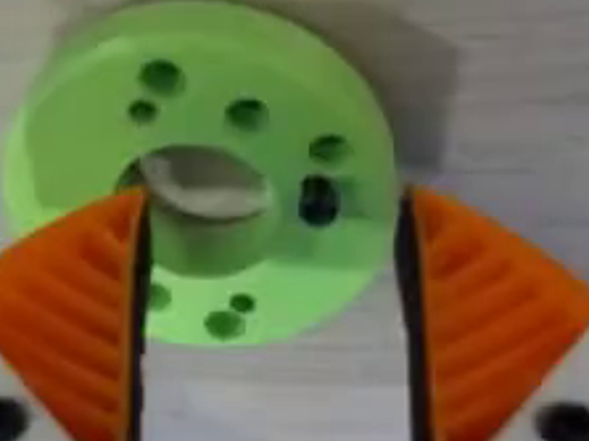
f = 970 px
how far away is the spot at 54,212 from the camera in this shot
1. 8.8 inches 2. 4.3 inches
1

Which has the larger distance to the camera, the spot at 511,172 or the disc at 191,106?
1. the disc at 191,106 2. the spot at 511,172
2

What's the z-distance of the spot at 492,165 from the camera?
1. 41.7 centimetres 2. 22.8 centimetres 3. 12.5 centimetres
2

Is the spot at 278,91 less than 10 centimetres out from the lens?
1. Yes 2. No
2

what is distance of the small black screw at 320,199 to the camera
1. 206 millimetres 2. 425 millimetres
1

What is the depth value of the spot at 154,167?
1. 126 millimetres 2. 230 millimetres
2

